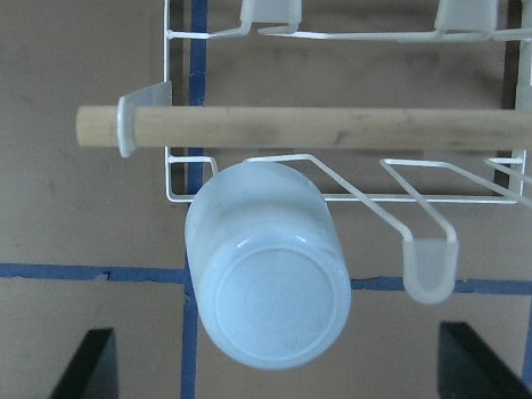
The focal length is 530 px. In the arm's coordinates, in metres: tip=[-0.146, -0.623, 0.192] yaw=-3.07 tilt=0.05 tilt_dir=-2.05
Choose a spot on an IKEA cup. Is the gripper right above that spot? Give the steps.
IKEA cup: at (266, 290)
Where the gripper would land: (265, 299)
Error right in the picture ≈ 0.000 m
Error up in the picture ≈ 0.003 m
Picture right, in the arm's axes = (cos(yaw), sin(yaw)) = (cos(-3.07), sin(-3.07)) = (-0.997, -0.072)
Picture up, in the arm's axes = (-sin(yaw), cos(yaw)) = (0.072, -0.997)
Move = error right × picture right + error up × picture up = 0.000 × (-0.997, -0.072) + 0.003 × (0.072, -0.997) = (0.000, -0.003) m
New position = tip + move = (-0.146, -0.623) + (0.000, -0.003) = (-0.146, -0.626) m
Distance to move = √(0.000² + (-0.003)²) = 0.003 m
Lined up (within 0.02 m)? 0.003 < 0.02, so yes
